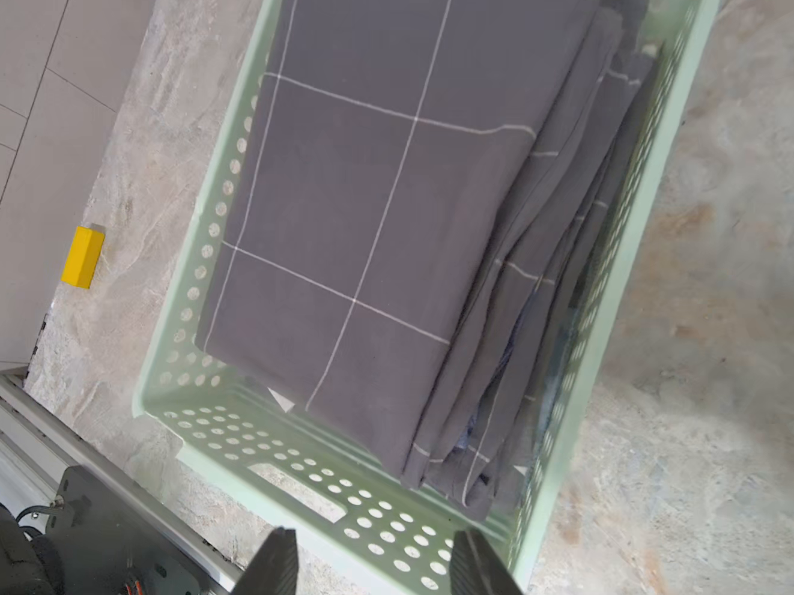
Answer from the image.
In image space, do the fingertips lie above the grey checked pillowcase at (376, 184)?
no
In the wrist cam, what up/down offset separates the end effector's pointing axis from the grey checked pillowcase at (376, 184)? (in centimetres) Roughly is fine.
5 cm up
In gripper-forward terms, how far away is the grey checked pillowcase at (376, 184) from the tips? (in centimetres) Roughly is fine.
16 cm
